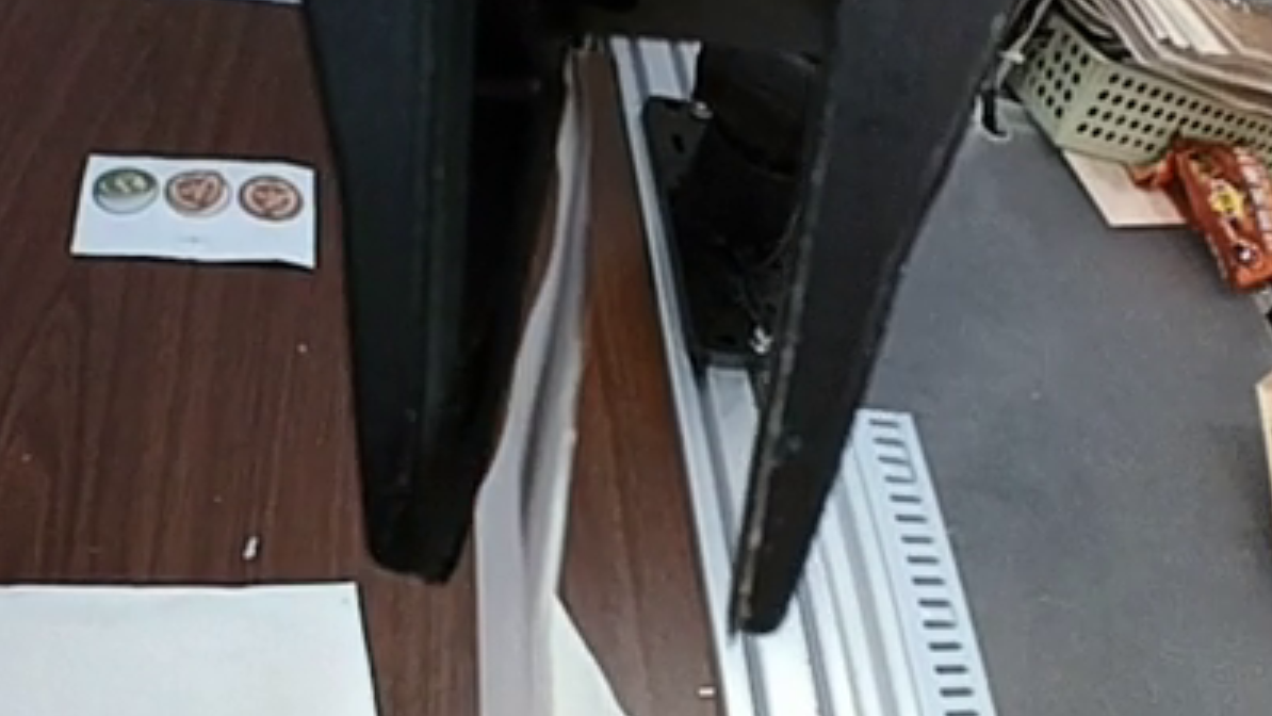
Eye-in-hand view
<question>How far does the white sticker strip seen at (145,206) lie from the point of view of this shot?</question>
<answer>It's about 49.3 cm away.</answer>
